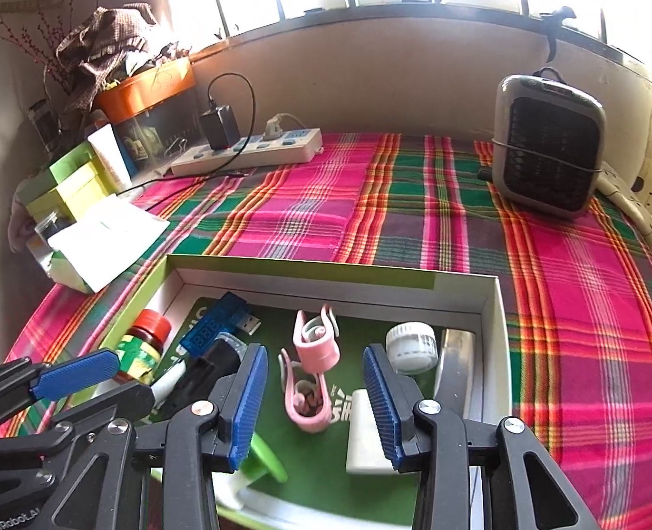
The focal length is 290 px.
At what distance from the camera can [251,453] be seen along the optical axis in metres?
0.11

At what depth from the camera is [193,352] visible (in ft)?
0.55

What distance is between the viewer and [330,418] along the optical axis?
0.441ft

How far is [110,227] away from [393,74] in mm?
471

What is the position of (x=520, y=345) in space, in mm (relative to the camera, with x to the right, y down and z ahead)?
(124, 49, 151)

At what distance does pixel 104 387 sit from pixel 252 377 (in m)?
0.15

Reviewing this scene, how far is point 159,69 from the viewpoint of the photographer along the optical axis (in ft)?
1.38

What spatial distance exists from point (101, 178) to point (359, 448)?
645 mm

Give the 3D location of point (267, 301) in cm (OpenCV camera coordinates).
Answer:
(-4.2, 2.6, 20.7)

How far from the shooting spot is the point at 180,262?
21.6 centimetres

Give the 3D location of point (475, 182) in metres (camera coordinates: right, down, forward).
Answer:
(0.170, -0.094, 0.294)

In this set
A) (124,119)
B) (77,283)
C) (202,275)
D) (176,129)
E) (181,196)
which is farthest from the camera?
(176,129)

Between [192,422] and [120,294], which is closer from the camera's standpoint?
[192,422]

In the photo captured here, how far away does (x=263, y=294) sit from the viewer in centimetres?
20.9

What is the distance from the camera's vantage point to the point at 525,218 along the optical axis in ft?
0.78

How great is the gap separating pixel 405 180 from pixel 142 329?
0.29m

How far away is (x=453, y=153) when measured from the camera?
353 mm

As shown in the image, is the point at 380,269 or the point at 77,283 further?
the point at 77,283

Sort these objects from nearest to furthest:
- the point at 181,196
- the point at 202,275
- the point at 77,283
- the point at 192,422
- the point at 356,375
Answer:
1. the point at 192,422
2. the point at 356,375
3. the point at 202,275
4. the point at 77,283
5. the point at 181,196

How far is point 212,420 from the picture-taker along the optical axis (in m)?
0.07

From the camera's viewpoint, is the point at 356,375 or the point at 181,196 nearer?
the point at 356,375

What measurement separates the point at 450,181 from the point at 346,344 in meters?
0.23

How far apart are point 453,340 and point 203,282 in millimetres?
190
